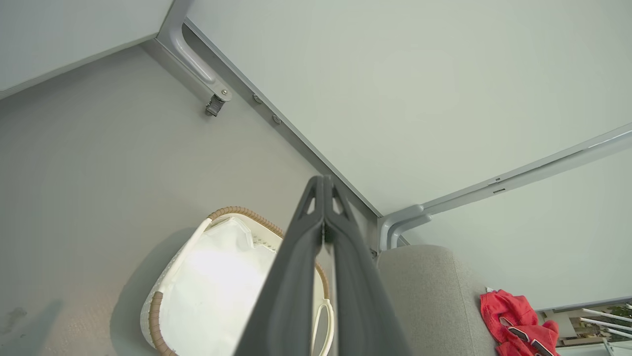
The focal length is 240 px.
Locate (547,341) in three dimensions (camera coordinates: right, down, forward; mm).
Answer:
(484, 364, 472)

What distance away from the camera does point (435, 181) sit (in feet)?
2.668

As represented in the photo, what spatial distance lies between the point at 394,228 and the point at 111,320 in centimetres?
89.7

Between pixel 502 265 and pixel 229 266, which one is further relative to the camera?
pixel 502 265

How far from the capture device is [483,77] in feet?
1.907

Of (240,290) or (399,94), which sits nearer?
(240,290)

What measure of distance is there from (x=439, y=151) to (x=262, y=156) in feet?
1.782

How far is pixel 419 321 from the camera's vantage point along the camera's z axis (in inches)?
21.35

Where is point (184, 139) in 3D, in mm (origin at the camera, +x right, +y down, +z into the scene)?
(-316, -70, 568)

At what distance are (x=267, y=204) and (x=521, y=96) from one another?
0.713 meters

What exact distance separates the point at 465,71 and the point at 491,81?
0.071 m

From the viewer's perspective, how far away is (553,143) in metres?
0.652

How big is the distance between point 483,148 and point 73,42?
0.950m

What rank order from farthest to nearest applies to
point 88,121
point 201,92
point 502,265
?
1. point 502,265
2. point 201,92
3. point 88,121

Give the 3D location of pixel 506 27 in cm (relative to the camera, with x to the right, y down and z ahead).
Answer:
(40.9, -30.5, 50.3)

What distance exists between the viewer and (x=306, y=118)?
0.752 m

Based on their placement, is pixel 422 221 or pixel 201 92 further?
pixel 422 221

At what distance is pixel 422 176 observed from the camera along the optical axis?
2.666 feet

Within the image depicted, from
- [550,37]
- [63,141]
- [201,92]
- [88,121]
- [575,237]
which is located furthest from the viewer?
[575,237]

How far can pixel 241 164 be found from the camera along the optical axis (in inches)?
25.91

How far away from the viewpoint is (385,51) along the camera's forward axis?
587 mm

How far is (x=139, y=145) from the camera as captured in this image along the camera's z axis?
1.598 feet

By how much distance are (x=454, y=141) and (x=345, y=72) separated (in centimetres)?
37.9
